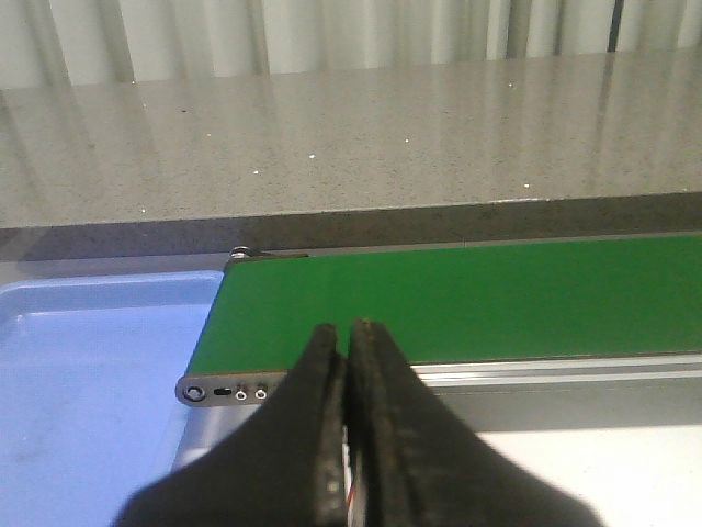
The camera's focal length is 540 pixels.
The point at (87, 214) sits 22 in from the camera.
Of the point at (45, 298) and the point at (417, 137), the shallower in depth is the point at (45, 298).
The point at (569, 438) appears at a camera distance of 16 in.
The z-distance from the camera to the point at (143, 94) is 40 in.
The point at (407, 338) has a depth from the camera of 16 in.
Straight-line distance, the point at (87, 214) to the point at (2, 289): 5 in.
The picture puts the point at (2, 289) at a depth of 22 in.
